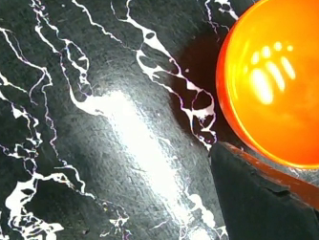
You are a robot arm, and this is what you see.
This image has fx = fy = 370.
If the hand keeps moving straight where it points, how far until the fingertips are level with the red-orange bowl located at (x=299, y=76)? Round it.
Roughly 10 centimetres.

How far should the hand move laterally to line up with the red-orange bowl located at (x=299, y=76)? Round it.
About 14 centimetres right.

